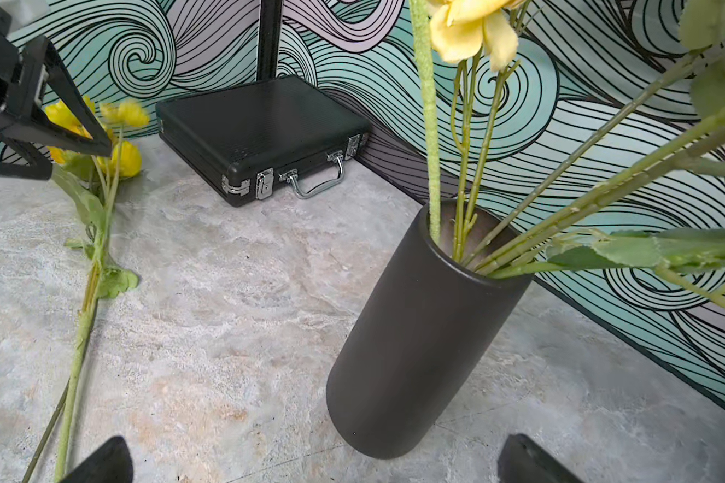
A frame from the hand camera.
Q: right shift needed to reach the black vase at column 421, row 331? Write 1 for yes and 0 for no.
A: 1
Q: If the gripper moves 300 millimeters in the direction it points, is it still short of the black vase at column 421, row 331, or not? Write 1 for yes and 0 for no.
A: 0
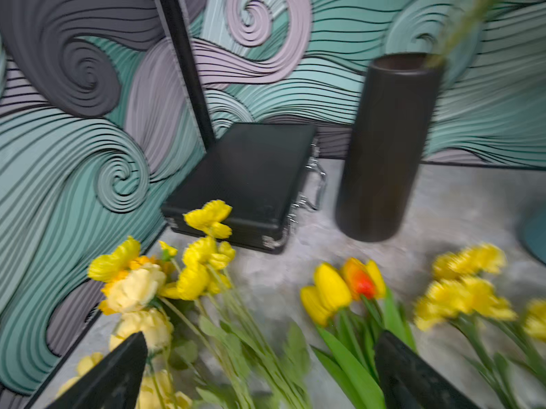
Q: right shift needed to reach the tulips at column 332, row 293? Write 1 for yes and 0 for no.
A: 1
